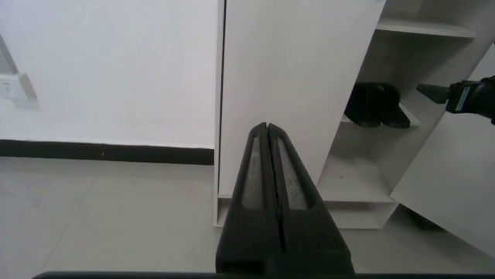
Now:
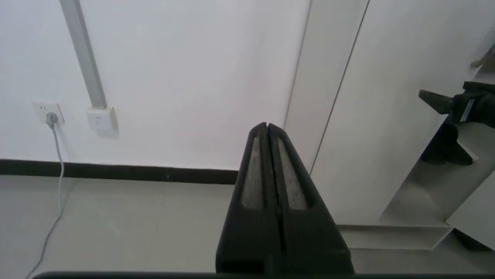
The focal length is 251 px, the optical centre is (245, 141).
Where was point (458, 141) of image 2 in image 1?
[399, 104]
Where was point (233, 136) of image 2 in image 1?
[162, 106]
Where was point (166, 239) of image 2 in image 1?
[85, 216]
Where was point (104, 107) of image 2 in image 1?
[14, 72]
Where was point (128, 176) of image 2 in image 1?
[55, 153]
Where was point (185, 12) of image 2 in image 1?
out of view
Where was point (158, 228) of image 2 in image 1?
[78, 205]
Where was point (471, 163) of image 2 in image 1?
[409, 126]
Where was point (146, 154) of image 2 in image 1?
[72, 128]
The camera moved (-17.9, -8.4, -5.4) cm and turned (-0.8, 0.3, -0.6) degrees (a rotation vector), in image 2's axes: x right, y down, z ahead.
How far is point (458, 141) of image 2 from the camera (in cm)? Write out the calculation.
Same point in image 1: (399, 104)
Lens distortion: small
With the camera's turn undone = (399, 104) rotated by (0.8, -0.3, 0.6) degrees = (398, 102)
Parallax in x = 398 − 458 = -60 px
Pixels from centre = 398 − 245 = 153 px
Depth = (focal length × move right − pixels from centre × move ahead) ÷ parallax = (251 × (-17.9) − 153 × (-5.4)) ÷ (-60) = (-4492.9 − (-826.2)) ÷ (-60) = -3666.7 ÷ (-60) = 61.1 cm
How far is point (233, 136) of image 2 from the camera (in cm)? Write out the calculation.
Same point in image 1: (162, 106)
Lens distortion: small
With the camera's turn undone = (162, 106) rotated by (0.8, -0.3, 0.6) degrees = (161, 101)
Parallax in x = 161 − 233 = -72 px
Pixels from centre = 161 − 245 = -84 px
Depth = (focal length × move right − pixels from centre × move ahead) ÷ parallax = (251 × (-17.9) − (-84) × (-5.4)) ÷ (-72) = (-4492.9 − 453.6) ÷ (-72) = -4946.5 ÷ (-72) = 68.7 cm
